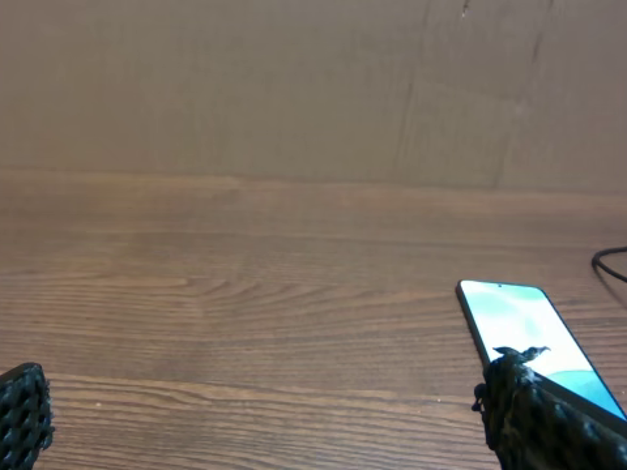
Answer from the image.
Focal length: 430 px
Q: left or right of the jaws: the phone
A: Right.
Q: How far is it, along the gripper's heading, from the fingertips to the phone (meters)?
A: 0.217 m.
